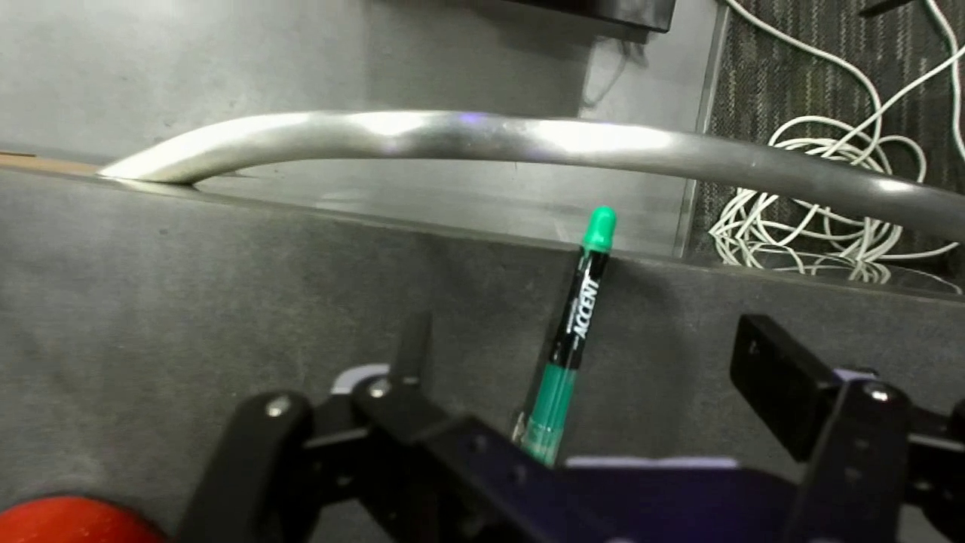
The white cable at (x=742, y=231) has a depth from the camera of 105cm.
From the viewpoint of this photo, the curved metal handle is 27cm away.
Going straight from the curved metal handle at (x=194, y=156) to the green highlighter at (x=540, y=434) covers 21cm.
